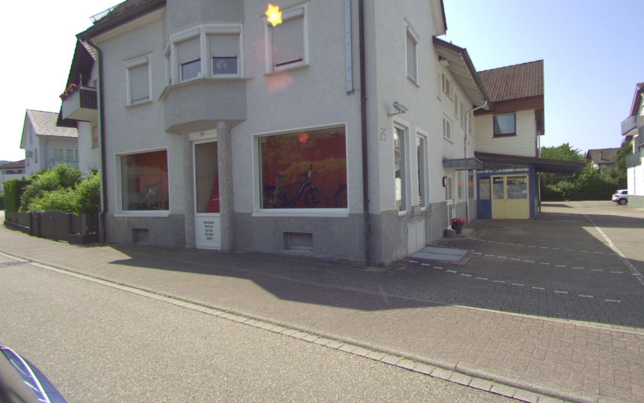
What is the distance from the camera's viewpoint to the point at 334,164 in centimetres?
983

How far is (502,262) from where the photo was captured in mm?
8554

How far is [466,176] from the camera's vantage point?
1721 centimetres

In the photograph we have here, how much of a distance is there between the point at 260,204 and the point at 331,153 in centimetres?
236

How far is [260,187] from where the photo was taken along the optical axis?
8987 mm

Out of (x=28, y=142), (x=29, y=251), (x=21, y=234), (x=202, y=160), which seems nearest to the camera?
(x=202, y=160)

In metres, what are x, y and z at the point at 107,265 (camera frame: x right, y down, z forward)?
(-5.04, 1.46, 8.77)

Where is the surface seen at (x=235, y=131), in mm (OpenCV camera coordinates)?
(-2152, -1703, 9196)

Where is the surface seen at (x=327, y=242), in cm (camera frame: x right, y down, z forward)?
(12, 84, 792)

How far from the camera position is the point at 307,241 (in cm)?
841

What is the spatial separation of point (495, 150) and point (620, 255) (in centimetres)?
1177

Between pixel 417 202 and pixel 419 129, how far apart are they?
1.98 meters

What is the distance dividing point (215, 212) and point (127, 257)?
8.02 feet

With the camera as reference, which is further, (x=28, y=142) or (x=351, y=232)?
(x=28, y=142)

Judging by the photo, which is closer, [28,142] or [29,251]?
[29,251]

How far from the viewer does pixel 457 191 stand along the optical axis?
49.4ft

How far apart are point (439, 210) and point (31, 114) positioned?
4260 cm

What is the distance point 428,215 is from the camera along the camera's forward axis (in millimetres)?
10365

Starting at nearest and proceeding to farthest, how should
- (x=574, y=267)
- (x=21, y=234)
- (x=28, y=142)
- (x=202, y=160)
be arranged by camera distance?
1. (x=574, y=267)
2. (x=202, y=160)
3. (x=21, y=234)
4. (x=28, y=142)

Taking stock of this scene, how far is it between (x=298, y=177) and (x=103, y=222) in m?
6.84

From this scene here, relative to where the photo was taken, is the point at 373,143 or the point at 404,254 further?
the point at 404,254

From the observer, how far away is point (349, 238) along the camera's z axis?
7673 mm

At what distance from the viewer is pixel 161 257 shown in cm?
940
